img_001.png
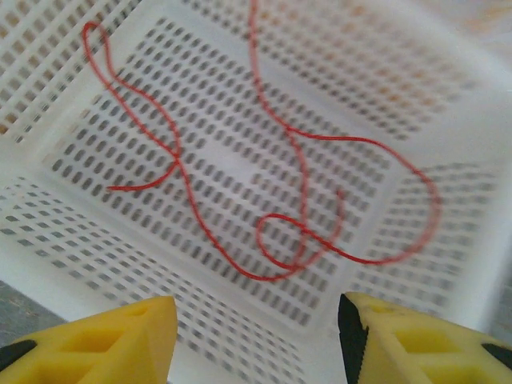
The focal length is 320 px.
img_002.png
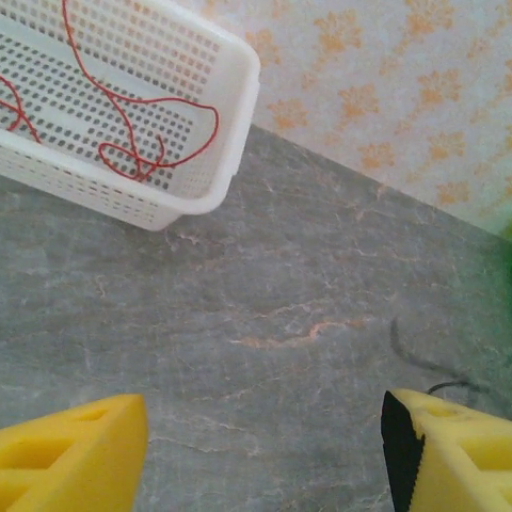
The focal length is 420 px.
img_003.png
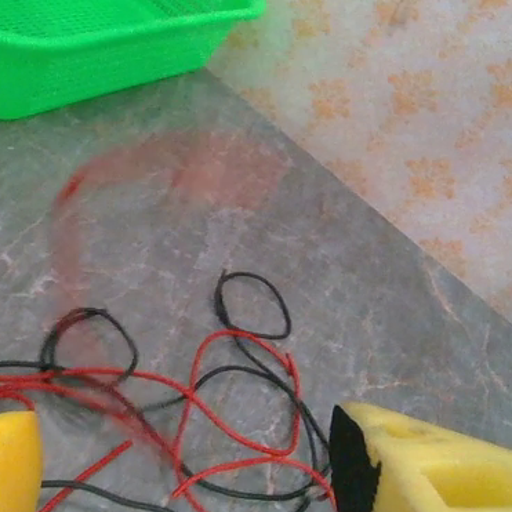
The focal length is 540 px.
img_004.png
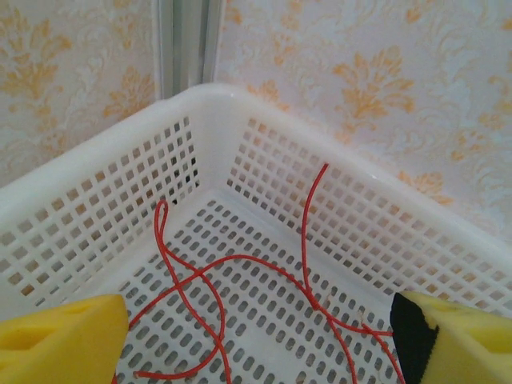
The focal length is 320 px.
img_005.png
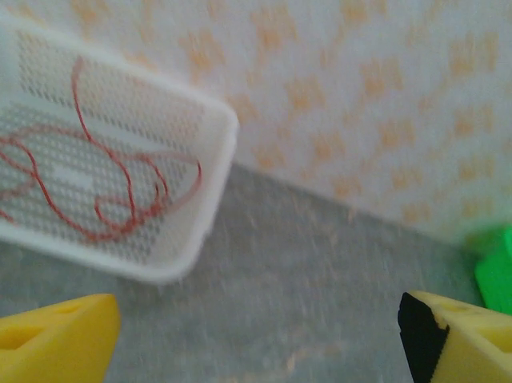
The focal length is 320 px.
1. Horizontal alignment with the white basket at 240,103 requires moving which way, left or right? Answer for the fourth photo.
From what I can see, left.
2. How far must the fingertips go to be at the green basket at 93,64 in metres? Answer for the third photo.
About 0.39m from the green basket at 93,64.
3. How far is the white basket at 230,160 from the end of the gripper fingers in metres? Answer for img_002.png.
Looks like 0.31m.
